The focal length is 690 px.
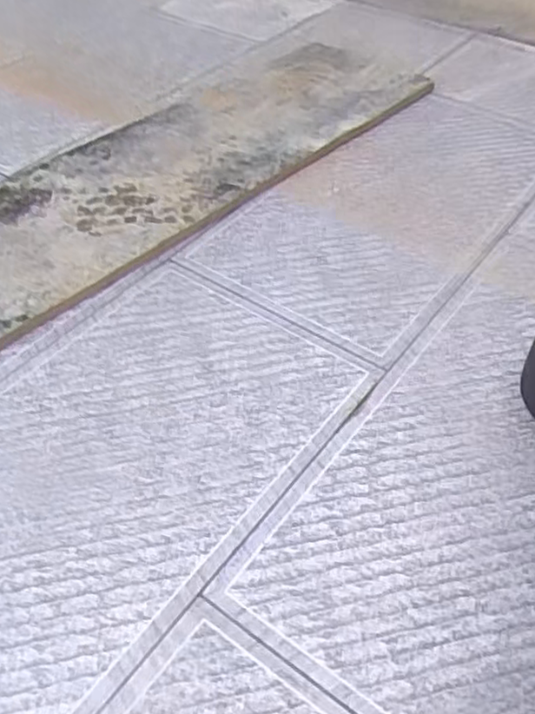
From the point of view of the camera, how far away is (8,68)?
1155mm

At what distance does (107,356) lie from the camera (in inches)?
27.94

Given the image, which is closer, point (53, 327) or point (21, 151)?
point (53, 327)

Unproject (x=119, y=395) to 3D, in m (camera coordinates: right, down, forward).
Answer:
(-0.146, 0.038, 0.676)

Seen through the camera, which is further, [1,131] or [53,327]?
[1,131]

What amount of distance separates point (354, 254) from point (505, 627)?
45.9cm

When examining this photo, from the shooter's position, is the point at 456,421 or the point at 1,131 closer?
the point at 456,421

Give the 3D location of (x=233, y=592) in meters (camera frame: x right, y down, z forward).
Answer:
(-0.027, 0.184, 0.541)

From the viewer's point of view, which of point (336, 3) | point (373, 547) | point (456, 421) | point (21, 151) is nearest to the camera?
point (373, 547)

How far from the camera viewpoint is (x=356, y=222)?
0.893 m

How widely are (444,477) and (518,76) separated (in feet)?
2.936

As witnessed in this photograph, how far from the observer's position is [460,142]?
103.9 centimetres

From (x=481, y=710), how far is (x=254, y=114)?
829 millimetres

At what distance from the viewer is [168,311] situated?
2.496 ft

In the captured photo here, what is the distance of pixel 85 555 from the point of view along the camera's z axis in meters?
0.558

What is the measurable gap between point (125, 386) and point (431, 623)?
13.86 inches

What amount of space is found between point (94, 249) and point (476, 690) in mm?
593

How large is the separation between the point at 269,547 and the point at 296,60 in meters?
0.921

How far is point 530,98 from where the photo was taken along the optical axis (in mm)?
1149

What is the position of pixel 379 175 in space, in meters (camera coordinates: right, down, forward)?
(0.157, -0.254, 0.964)

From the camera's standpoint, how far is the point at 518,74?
1220 mm

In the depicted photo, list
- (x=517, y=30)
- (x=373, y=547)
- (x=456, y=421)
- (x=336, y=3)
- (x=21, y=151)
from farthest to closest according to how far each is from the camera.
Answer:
(x=336, y=3), (x=517, y=30), (x=21, y=151), (x=456, y=421), (x=373, y=547)

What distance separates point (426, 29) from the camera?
1348mm
